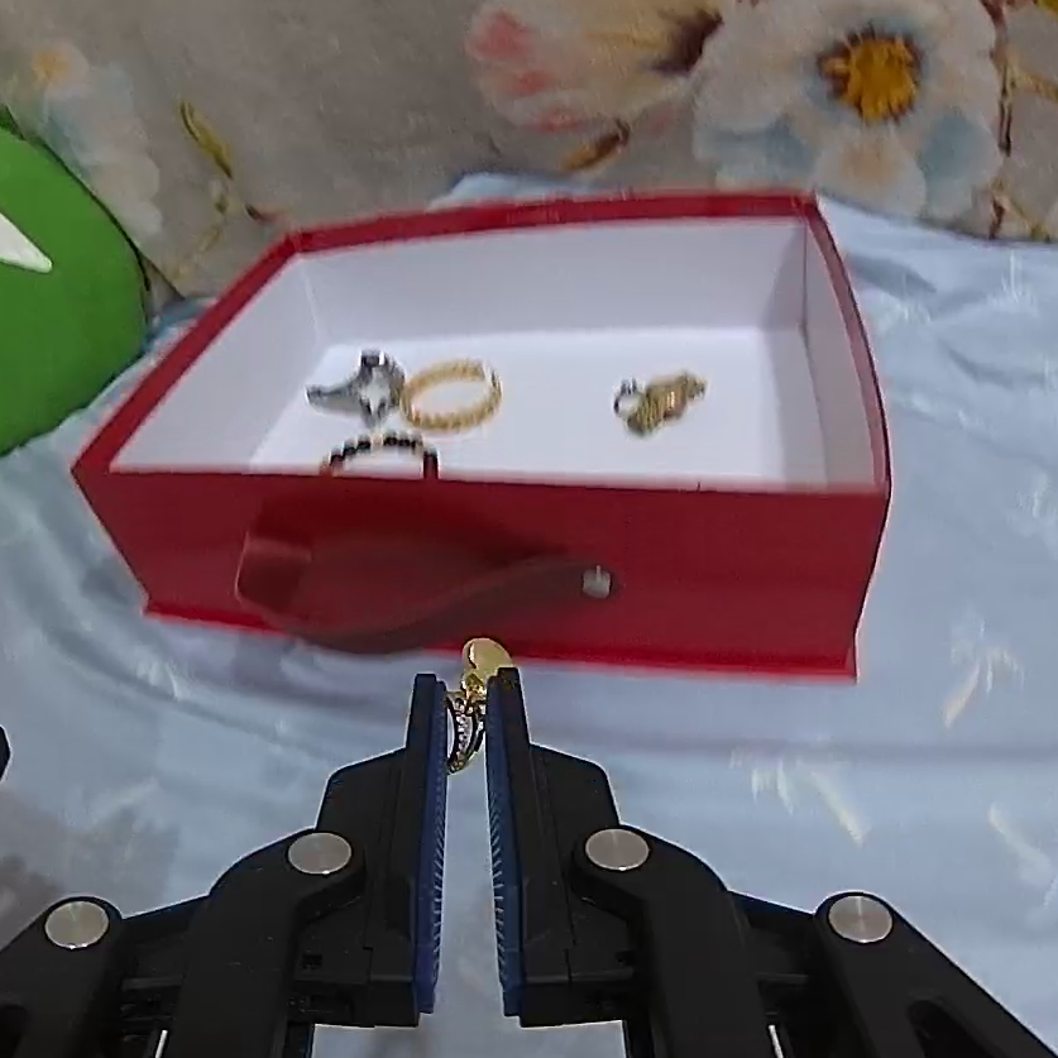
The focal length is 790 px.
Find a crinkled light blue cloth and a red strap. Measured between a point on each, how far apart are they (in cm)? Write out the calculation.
Crinkled light blue cloth: at (1057, 721), depth: about 22.3 cm
Red strap: at (369, 595), depth: about 29.6 cm
Difference in the image plane: about 26.1 cm
Depth difference = 29.6 - 22.3 = 7.3 cm
Straight-line distance = sqrt(difference in the image plane^2 + depth difference^2) = sqrt(26.1^2 + 7.3^2) = 27.1 cm
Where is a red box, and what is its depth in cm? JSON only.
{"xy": [719, 539], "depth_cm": 23.9}
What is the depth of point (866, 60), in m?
0.381
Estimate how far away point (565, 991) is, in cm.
6.4
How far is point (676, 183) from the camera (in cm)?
49.6
